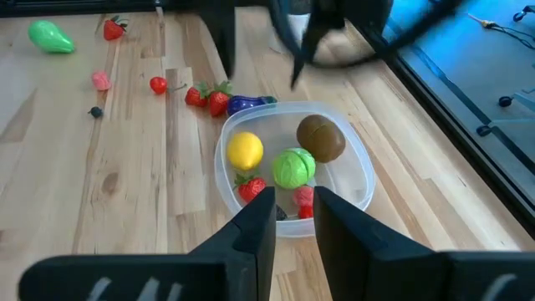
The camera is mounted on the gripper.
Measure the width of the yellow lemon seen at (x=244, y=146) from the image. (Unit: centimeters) 4.4 centimeters.
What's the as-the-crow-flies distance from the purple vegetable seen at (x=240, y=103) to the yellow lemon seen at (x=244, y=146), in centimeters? 8.9 centimeters.
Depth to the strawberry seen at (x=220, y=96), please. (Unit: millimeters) 395 millimeters.
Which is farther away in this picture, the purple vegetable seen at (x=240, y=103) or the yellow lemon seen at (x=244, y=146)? The purple vegetable.
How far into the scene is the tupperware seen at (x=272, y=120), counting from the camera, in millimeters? 411 millimeters.
